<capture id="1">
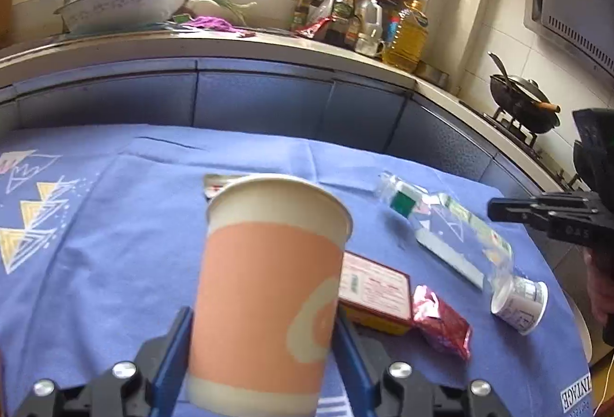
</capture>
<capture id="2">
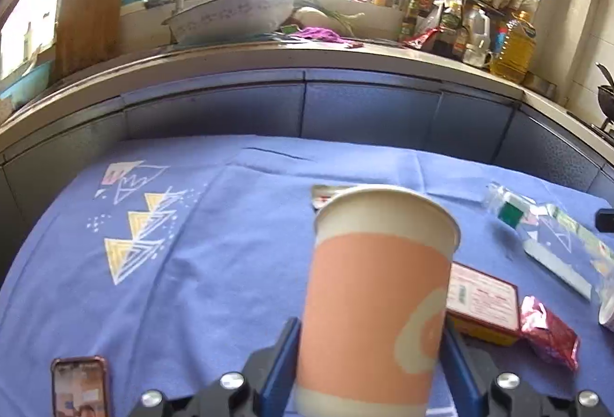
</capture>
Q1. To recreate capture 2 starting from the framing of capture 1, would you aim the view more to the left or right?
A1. left

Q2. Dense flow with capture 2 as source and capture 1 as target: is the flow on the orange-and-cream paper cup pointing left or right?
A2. left

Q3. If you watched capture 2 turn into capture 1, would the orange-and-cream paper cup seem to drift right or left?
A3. left

